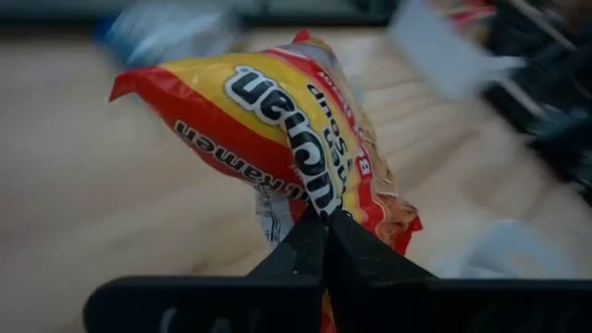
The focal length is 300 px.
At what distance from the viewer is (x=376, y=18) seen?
535 millimetres

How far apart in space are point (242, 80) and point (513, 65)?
0.569m

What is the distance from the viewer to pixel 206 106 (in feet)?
0.293

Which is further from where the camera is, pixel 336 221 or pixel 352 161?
pixel 352 161

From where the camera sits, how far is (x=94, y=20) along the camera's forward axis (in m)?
0.276

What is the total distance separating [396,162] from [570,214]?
1.100 ft

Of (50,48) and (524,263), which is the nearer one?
(50,48)

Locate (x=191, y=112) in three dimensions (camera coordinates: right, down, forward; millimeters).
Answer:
(-32, -17, 90)

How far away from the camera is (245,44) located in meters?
0.368

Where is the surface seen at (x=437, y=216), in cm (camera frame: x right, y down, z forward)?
(15.9, 5.4, 34.0)

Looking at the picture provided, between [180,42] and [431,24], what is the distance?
40.7 centimetres

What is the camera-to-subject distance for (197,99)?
0.089 m

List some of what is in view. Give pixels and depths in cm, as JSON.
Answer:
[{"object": "orange-yellow-red Maruchan packet", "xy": [296, 130], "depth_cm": 9.4}]

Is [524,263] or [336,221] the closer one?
[336,221]

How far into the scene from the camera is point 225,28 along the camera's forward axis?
286 millimetres

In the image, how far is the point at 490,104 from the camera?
0.575 m

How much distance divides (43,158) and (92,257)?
0.268ft

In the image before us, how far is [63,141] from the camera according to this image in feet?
0.715
